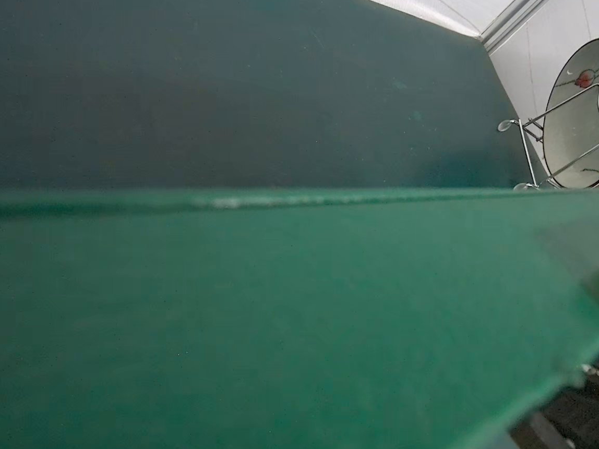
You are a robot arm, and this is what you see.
Checking: how far is the surface at <114, 114> from the surface at <75, 16>?
Answer:
~2.8 inches
Checking: how far is the surface at <433, 77> from the surface at <228, 59>?
Answer:
~11.7 inches
Checking: how far is the surface at <74, 157> from the surface at <369, 143>?
Answer:
~9.2 inches
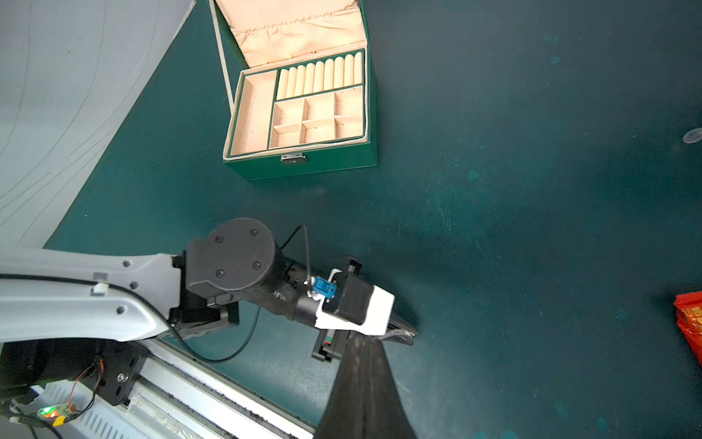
Checking: how far is the surface at <299, 72> from the surface at <452, 273>?
Answer:
~14.7 inches
Checking: how far is the surface at <567, 261> from the surface at <550, 256>?
Answer:
~0.7 inches
Checking: how far is the surface at <643, 210> from the surface at <638, 175>?
Answer:
~1.8 inches
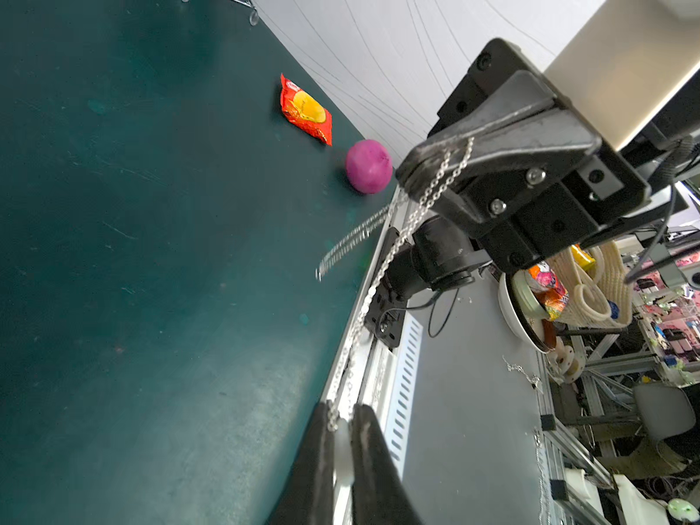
Checking: how far is the surface at <669, 68> from the surface at <85, 300>?
Answer:
~13.6 inches
Checking: how far is the surface at <526, 306> from the surface at <58, 383>?
Answer:
~28.2 inches
Checking: how far is the surface at <103, 379> from the surface at <167, 90>?
Answer:
~11.4 inches
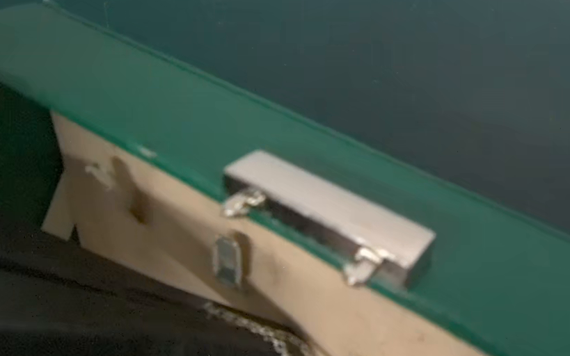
Checking: how far is the surface at <239, 186> from the surface at <384, 251>?
Answer:
~1.2 inches
Checking: how far is the surface at <369, 70> from the surface at <482, 29>?
Answer:
~4.4 inches
Checking: how far is the surface at <114, 341> from the surface at <264, 276>?
Answer:
~1.6 inches
